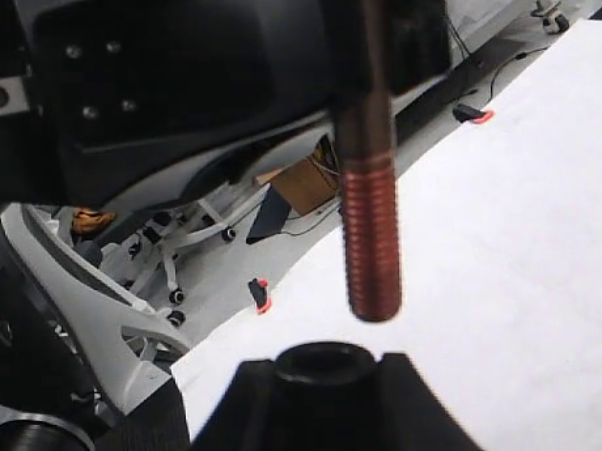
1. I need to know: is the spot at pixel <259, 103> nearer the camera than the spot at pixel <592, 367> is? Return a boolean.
True
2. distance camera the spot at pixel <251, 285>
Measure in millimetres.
Approximately 719 mm.
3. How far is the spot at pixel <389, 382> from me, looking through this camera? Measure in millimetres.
Approximately 103 mm.
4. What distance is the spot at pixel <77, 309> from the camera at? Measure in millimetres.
Approximately 1095 mm.
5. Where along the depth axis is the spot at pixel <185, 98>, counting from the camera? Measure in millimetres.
Approximately 124 mm.
